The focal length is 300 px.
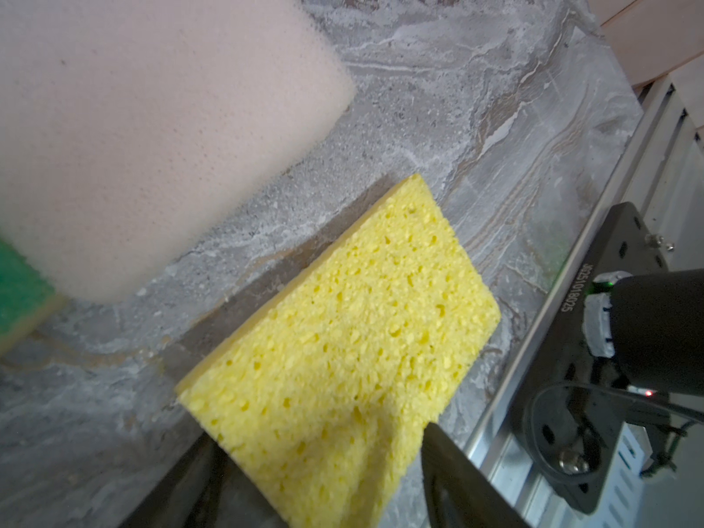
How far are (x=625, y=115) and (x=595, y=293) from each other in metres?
0.190

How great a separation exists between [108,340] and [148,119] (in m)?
0.061

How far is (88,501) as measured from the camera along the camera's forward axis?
74mm

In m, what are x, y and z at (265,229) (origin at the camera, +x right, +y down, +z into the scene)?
(-0.034, -0.012, 0.111)

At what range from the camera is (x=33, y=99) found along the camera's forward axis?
0.205 feet

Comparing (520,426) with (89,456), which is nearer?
(89,456)

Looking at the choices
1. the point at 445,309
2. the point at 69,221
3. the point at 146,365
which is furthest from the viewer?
the point at 445,309

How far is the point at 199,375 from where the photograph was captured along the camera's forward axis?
78 millimetres

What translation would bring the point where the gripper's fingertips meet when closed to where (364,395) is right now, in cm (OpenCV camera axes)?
(1.4, -1.0, 0.8)

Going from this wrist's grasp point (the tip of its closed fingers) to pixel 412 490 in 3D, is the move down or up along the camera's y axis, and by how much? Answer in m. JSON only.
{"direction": "down", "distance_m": 0.037}

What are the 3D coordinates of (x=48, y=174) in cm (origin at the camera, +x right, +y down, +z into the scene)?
(-7.1, -2.0, 6.2)

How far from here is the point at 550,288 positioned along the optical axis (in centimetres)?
19.5

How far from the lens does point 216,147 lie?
0.081 m

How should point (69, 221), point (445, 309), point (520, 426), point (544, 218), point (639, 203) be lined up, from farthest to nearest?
point (639, 203) > point (544, 218) > point (520, 426) > point (445, 309) > point (69, 221)

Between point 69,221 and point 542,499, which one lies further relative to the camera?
point 542,499

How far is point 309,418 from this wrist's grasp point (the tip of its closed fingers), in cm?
0.8

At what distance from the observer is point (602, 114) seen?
26.7cm

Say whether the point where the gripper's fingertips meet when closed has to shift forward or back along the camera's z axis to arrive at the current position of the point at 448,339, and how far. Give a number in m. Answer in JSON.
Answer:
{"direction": "forward", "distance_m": 0.032}

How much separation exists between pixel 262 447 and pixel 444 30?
0.721 ft

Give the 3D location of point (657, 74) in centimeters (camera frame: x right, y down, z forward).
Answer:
(32.2, -18.9, 35.7)

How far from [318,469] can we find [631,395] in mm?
188

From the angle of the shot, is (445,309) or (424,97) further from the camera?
(424,97)

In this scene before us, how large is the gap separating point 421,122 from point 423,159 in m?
0.019

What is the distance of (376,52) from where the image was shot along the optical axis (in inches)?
6.07

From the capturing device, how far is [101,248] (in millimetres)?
65

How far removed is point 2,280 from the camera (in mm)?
59

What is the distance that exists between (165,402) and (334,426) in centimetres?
5.4
